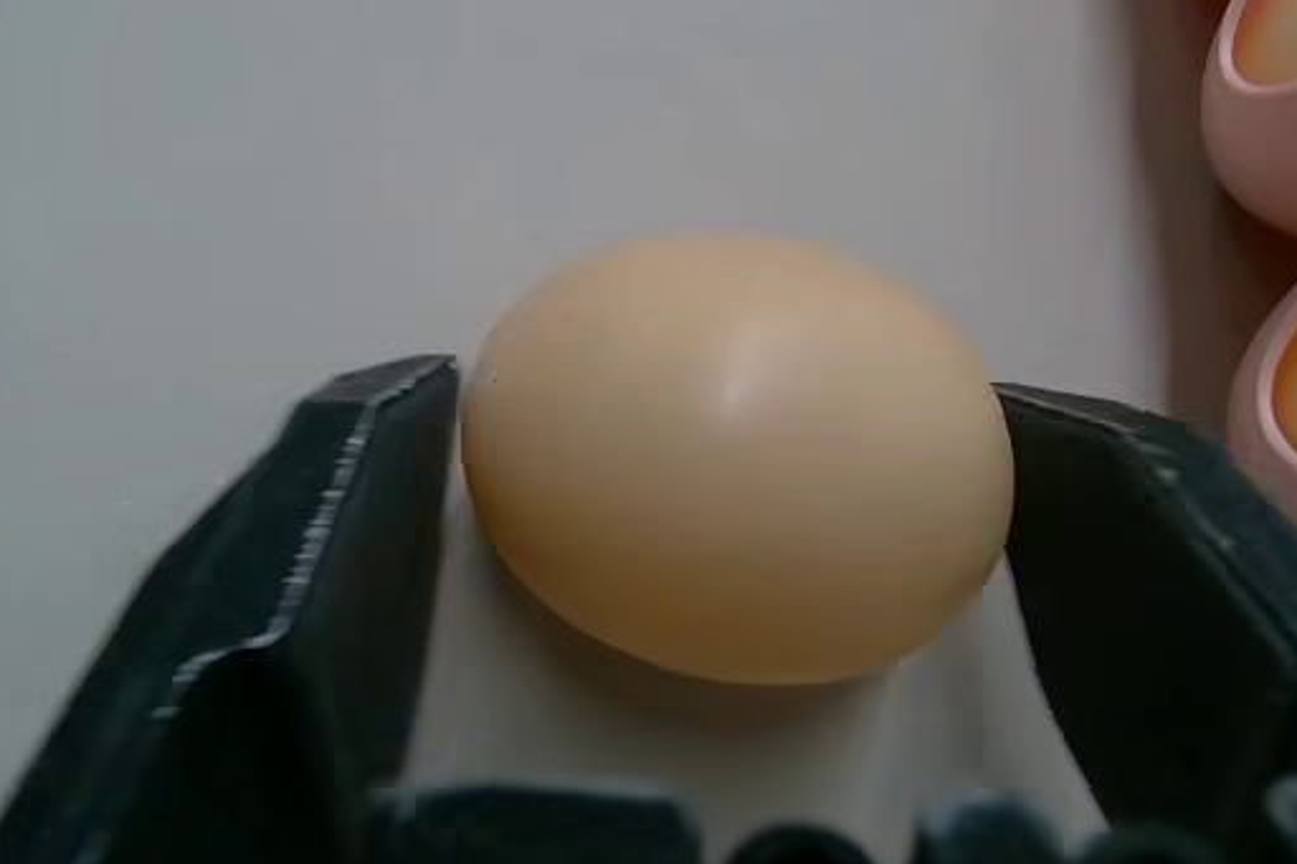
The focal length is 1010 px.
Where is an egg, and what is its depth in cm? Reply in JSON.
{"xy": [740, 457], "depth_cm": 7.6}
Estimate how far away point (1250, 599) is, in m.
0.06
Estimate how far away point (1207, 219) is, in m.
0.13
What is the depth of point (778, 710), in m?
0.09
